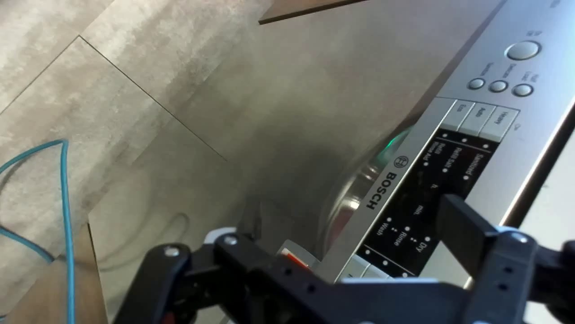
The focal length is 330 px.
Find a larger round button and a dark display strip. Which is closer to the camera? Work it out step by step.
Larger round button: at (524, 50), depth ≈ 27.2 cm
Dark display strip: at (400, 242), depth ≈ 23.8 cm
Compare the depths: 23.8 < 27.2
Closer to the camera: dark display strip
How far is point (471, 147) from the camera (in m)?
0.247
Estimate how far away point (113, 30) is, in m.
0.753
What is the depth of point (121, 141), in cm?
82.2
